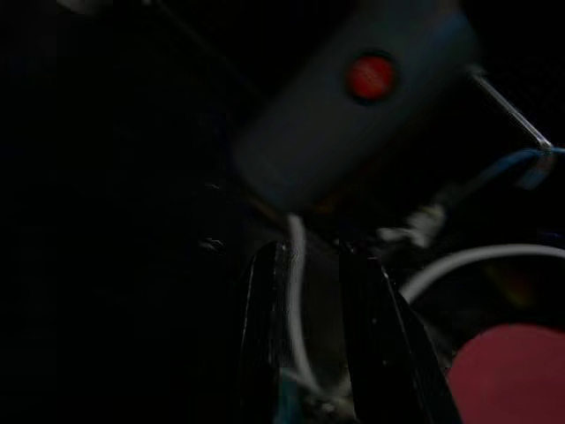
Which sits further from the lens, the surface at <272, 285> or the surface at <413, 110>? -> surface at <413, 110>
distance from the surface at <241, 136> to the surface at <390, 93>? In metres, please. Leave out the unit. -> 0.175
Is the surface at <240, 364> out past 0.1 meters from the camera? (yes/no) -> no
